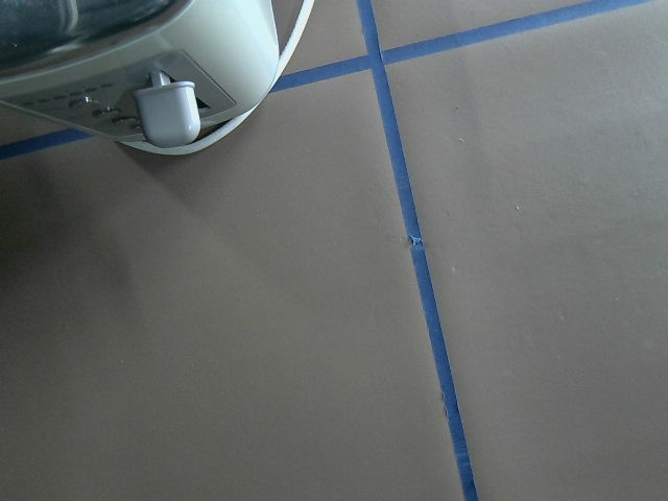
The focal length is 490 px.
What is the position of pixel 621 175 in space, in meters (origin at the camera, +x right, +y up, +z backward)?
(0.206, 0.056, -0.347)

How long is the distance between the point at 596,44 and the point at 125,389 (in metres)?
0.428

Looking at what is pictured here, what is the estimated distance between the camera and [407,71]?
1.139 feet

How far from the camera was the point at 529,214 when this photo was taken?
1.152 feet

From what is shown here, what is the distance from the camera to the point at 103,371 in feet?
1.214

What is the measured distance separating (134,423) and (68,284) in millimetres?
117

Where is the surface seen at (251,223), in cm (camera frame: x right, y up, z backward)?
(-6.2, 2.2, -35.9)

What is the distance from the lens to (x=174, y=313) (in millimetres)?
365

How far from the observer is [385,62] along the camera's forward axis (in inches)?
13.68

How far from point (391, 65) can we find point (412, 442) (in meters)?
0.278

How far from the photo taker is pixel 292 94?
351mm

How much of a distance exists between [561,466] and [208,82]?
35.9 cm

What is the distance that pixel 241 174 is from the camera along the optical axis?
35.6 cm

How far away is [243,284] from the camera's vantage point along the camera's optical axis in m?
0.362

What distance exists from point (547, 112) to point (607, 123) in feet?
0.143

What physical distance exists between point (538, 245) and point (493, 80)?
4.83 inches

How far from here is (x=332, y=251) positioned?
0.358 m

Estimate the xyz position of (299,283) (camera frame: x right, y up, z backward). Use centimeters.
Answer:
(-2.6, -2.2, -36.1)
